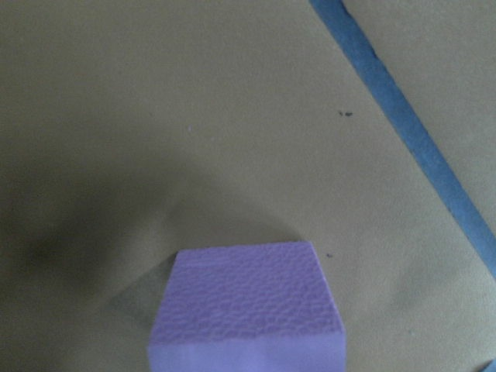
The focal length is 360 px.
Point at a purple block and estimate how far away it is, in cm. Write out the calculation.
Location: (245, 308)
Opposite edges: (160, 306), (335, 306)
Size in the image = 335 - 160 = 175 px
Real size ~ 5.8 cm
Distance = focal length * real size / size in the image = 360 * 5.8 / 175 = 11.9 cm
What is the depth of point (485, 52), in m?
0.141
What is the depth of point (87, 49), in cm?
13.8
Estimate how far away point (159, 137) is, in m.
0.149
